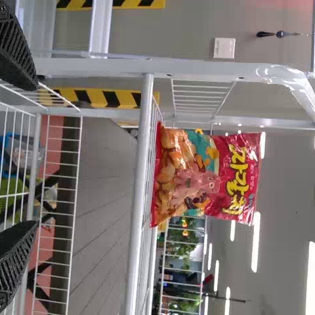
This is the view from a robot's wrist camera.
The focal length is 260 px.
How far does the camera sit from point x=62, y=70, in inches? 11.1
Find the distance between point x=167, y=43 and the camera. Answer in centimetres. 158.6
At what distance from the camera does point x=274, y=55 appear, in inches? 59.7
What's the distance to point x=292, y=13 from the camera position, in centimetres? 152.3
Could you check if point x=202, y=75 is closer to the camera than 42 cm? Yes.
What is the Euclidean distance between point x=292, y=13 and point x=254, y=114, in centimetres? 61.4
